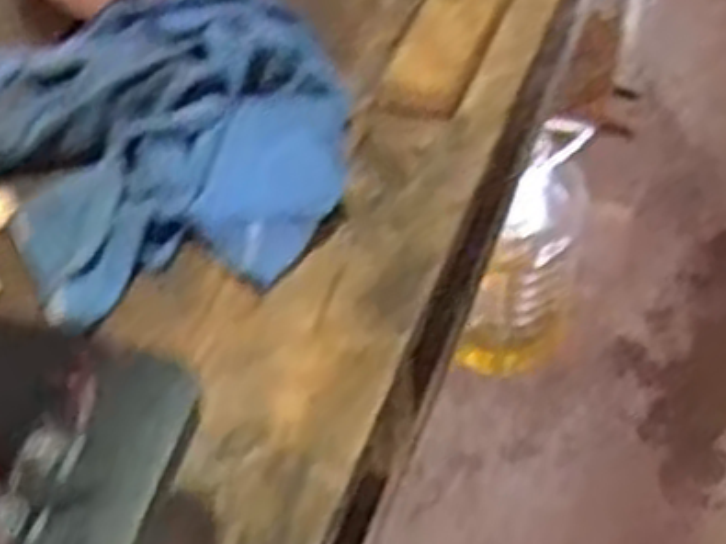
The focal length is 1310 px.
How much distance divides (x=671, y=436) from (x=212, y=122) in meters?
1.00

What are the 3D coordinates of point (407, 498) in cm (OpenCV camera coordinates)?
(4.6, 23.4, 138.5)

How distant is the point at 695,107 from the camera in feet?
5.76

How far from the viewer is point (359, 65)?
0.63 meters

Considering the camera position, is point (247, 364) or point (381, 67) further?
point (381, 67)

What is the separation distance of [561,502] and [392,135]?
88.3 centimetres

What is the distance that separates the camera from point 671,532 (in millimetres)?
1402

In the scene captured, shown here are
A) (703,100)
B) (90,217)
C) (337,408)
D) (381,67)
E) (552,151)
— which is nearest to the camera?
(337,408)

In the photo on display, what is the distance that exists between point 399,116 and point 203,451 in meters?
0.19

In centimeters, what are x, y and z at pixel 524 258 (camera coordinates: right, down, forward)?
(16.8, -1.5, 135.8)

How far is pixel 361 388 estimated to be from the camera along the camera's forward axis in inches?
20.21

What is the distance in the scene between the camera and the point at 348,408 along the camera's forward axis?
509 mm

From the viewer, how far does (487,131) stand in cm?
60.4

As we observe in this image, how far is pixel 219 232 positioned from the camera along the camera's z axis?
21.90 inches

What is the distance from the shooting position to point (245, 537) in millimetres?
483

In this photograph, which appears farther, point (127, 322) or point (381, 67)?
point (381, 67)

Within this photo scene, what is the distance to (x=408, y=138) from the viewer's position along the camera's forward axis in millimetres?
601

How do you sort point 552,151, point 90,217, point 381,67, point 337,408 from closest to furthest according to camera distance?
point 337,408
point 90,217
point 381,67
point 552,151

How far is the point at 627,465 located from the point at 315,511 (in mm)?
999

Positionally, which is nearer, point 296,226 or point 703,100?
point 296,226

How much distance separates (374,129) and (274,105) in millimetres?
51

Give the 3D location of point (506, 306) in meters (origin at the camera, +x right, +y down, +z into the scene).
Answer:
(0.153, 0.036, 1.404)

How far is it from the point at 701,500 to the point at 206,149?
3.279 ft
